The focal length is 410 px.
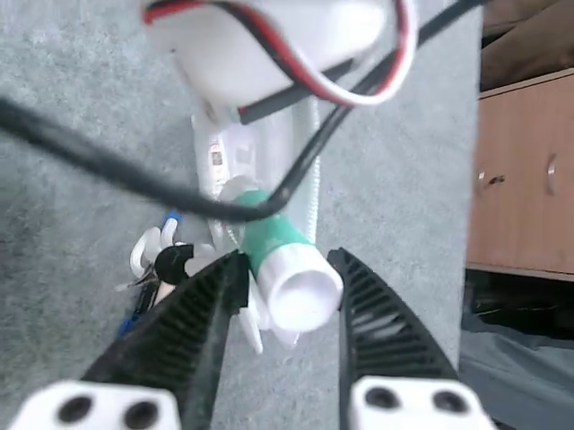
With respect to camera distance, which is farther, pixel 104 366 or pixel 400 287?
pixel 400 287

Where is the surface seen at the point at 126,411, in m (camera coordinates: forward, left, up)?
(0.071, 0.027, -0.035)

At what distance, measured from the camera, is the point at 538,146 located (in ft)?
3.291

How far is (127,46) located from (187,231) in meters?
0.146

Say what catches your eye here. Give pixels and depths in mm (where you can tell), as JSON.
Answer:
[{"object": "glue stick", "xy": [300, 287], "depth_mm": 113}, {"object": "pouch", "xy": [229, 152]}]

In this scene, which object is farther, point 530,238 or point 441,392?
point 530,238

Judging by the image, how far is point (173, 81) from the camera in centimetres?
32.1

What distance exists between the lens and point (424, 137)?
46.5 centimetres

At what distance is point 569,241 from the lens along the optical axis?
98.2cm

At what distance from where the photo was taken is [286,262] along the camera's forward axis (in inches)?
4.49

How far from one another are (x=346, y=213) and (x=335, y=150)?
6.5 cm

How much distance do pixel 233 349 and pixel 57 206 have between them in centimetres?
17.8

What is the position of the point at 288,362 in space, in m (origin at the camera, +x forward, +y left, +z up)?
(0.373, -0.006, -0.139)

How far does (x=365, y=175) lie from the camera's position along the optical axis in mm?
421

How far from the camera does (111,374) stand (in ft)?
0.267

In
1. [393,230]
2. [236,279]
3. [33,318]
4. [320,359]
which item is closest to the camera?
[236,279]

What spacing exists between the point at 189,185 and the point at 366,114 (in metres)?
0.204

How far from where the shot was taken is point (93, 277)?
29.2 centimetres
